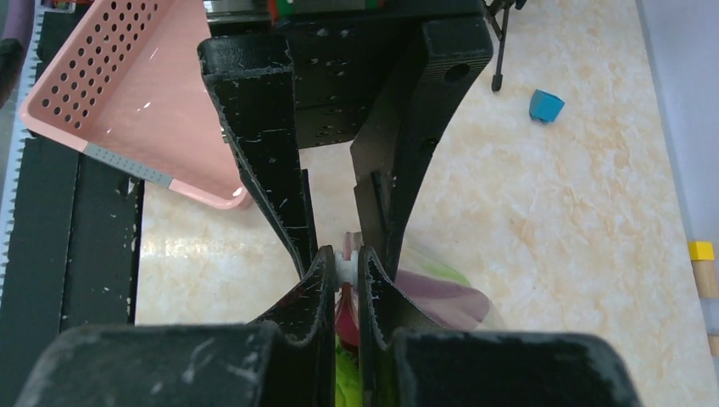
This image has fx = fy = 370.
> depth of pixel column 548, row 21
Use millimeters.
541 millimeters
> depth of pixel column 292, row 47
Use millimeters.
99 millimeters
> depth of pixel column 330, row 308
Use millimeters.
88 millimeters
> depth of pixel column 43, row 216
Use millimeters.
373 millimeters
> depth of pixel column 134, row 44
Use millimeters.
413 millimeters
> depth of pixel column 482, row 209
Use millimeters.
464 millimeters
